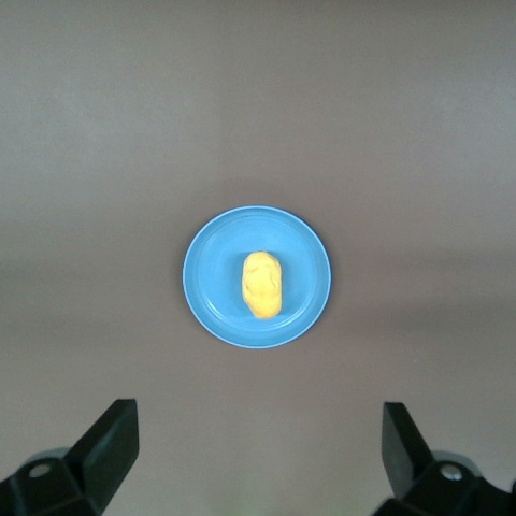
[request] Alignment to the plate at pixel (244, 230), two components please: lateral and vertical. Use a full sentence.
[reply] In the plane at right angles to the fingers, the tool must move to align with the plate by 4.9 cm left and 5.2 cm up.
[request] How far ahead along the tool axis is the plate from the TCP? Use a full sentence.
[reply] Along where the gripper points, the separation between its tips and the plate is 41.0 cm.
